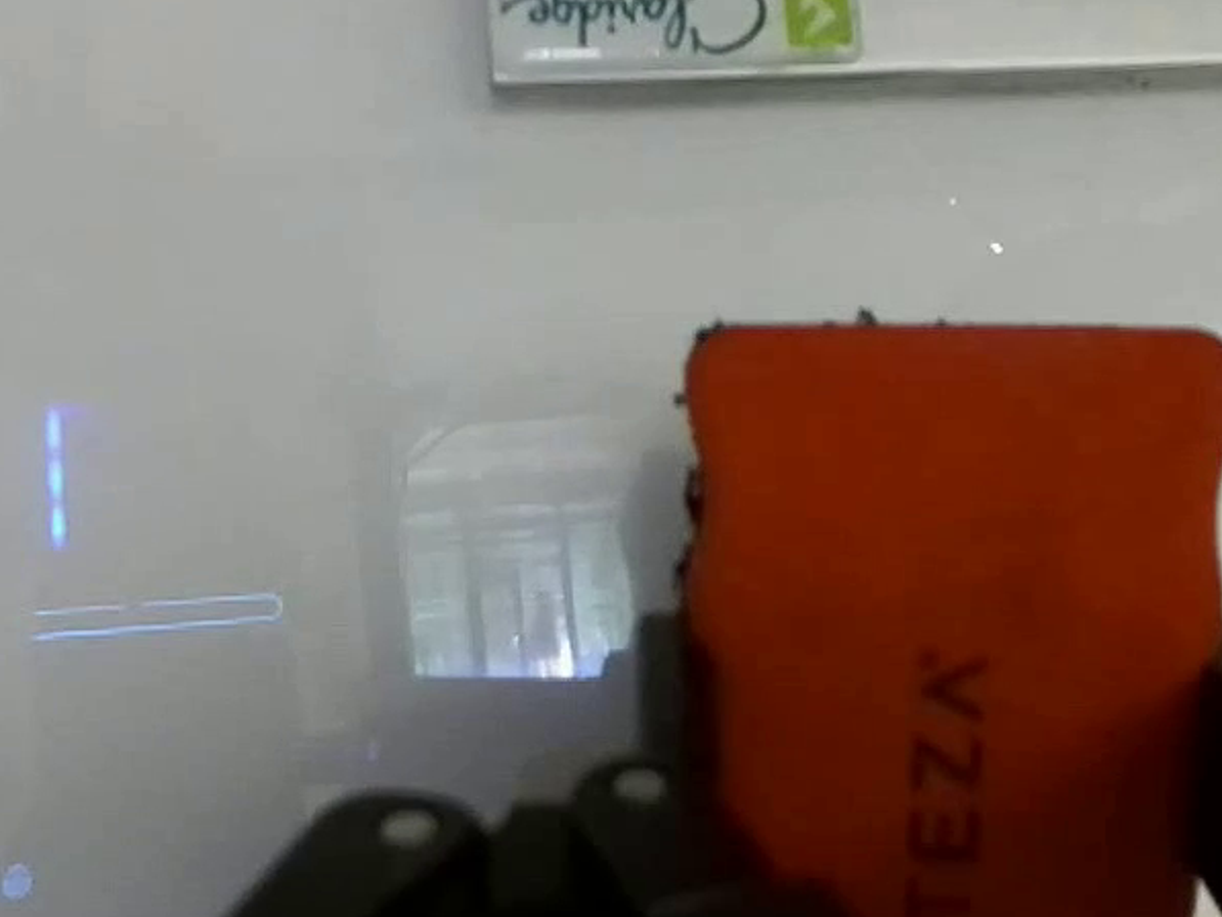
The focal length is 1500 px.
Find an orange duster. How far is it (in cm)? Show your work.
Location: (950, 492)
Edge pixels: (691, 669), (1207, 686)
Apparent size = √((1207 − 691)² + (686 − 669)²) = 516 px
Real size ≈ 5.2 cm
Depth = focal length × real size / apparent size = 1500 × 5.2 / 516 = 15.1 cm
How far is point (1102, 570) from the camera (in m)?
0.150
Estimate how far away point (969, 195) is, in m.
0.216
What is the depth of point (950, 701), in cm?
15.1
